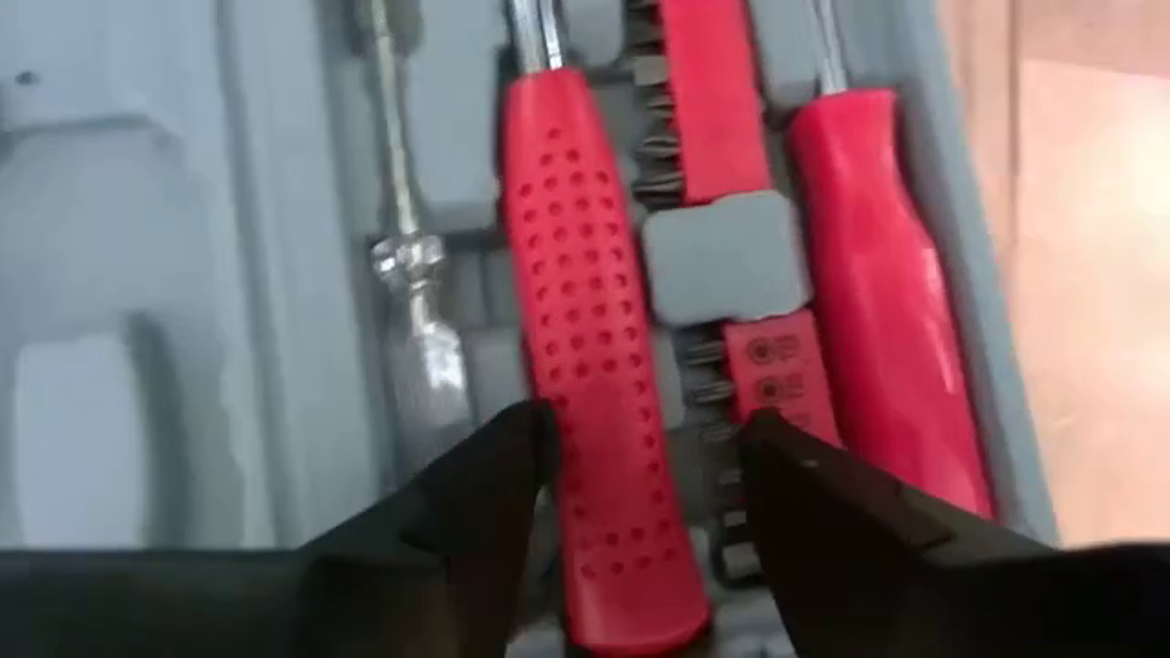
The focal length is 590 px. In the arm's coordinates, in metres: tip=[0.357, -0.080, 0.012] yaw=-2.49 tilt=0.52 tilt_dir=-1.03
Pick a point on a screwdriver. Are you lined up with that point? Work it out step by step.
Screwdriver: pixel (585, 311)
Where the gripper would land: (644, 437)
Gap right in the picture ≈ -0.012 m
Gap up in the picture ≈ 0.023 m
Picture right, in the arm's axes = (cos(yaw), sin(yaw)) = (cos(-2.49), sin(-2.49)) = (-0.795, -0.606)
Picture up, in the arm's axes = (-sin(yaw), cos(yaw)) = (0.606, -0.795)
Move = gap right × picture right + gap up × picture up = -0.012 × (-0.795, -0.606) + 0.023 × (0.606, -0.795) = (0.023, -0.011) m
Target = tip + move = (0.357, -0.080) + (0.023, -0.011) = (0.380, -0.091) m
Length of the move = √(0.023² + (-0.011)²) = 0.025 m
Lined up (within 0.02 m)? 0.025 ≥ 0.02, so no
